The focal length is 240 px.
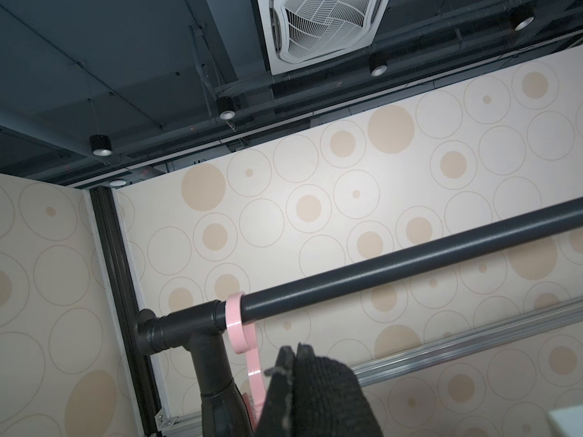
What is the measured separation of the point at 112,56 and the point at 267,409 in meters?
3.359

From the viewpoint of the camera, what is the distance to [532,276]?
0.526m

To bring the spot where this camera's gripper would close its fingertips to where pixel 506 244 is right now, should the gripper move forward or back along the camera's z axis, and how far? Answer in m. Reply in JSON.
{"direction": "forward", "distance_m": 0.073}

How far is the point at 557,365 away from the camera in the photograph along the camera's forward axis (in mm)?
519

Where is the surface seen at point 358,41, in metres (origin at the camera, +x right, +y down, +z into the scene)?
(0.578, -1.416, 2.079)

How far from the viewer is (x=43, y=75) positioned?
242.4cm

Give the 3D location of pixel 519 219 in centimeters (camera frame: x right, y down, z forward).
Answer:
(16.1, 0.1, 17.0)

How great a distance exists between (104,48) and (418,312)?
10.560ft

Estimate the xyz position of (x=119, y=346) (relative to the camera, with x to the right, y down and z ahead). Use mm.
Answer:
(-362, 254, 522)

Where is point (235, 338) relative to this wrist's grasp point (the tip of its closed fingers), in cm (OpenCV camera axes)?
(-3.7, 2.2, 6.3)

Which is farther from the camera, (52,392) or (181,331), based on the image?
(52,392)

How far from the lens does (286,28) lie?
170.5cm

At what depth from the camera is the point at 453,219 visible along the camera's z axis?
21.12 inches

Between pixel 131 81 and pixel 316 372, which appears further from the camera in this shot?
pixel 131 81

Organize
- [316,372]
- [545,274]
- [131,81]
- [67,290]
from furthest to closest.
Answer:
[131,81], [545,274], [67,290], [316,372]

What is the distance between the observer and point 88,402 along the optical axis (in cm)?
42.8

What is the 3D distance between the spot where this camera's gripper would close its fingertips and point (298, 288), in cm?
7.9

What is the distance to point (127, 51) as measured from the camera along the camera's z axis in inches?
96.44

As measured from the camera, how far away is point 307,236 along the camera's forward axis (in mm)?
548

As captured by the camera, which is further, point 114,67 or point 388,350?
point 114,67

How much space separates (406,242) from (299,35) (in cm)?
184.0

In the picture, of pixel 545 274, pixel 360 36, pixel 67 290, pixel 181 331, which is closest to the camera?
pixel 181 331

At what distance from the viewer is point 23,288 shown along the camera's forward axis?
1.239 feet

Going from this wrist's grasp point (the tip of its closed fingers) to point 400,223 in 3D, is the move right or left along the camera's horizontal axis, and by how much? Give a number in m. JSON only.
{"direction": "right", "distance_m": 0.243}

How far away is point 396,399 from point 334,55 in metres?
2.381

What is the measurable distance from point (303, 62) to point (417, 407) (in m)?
2.325

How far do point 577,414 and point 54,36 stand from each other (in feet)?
10.865
